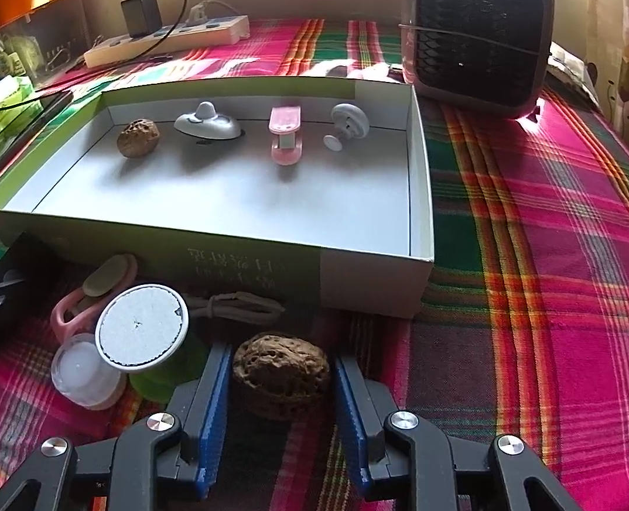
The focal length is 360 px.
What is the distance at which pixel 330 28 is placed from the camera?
1.415ft

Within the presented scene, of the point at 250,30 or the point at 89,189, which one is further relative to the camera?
the point at 250,30

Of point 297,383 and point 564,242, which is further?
point 564,242

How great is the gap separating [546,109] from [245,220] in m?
0.310

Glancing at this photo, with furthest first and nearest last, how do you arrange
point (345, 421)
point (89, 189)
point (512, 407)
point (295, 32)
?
point (295, 32) > point (89, 189) > point (512, 407) > point (345, 421)

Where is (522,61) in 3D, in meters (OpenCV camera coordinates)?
(0.153, -0.138, 0.200)

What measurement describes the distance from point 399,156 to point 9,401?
9.78 inches

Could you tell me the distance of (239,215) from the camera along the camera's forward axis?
0.591ft

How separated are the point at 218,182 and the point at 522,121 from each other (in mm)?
251

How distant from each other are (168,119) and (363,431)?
0.259 meters

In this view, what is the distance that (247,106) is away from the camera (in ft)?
0.764

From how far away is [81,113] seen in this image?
218 millimetres

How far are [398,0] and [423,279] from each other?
53.2 centimetres

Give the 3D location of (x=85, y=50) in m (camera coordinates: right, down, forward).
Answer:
(-0.430, -0.404, 0.509)

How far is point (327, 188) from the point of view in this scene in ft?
0.623

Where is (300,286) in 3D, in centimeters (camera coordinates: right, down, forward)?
(-0.5, 1.1, 13.2)

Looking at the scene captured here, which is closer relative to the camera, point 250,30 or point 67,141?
point 67,141

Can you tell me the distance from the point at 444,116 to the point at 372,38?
0.226m

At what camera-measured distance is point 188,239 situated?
0.124 metres

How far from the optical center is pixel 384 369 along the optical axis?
0.419 ft

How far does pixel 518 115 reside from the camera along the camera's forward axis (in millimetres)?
236

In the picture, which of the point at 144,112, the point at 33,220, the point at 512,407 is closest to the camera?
the point at 512,407

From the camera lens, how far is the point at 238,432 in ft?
0.368
